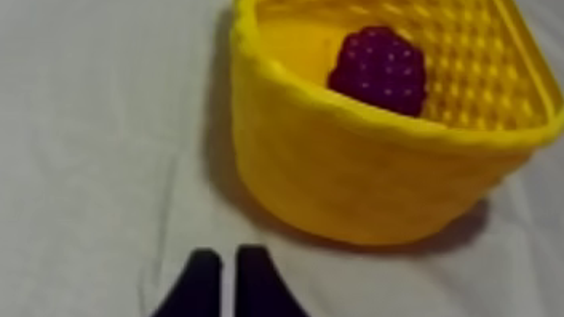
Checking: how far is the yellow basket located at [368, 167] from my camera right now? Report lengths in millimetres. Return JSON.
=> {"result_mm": 272}
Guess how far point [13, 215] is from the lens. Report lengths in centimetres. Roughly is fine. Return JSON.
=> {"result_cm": 29}
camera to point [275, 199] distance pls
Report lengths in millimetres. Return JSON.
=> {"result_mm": 314}
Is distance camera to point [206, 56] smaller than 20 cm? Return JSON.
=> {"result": false}
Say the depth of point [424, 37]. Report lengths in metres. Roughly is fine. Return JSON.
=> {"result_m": 0.44}
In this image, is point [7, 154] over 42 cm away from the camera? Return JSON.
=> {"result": false}
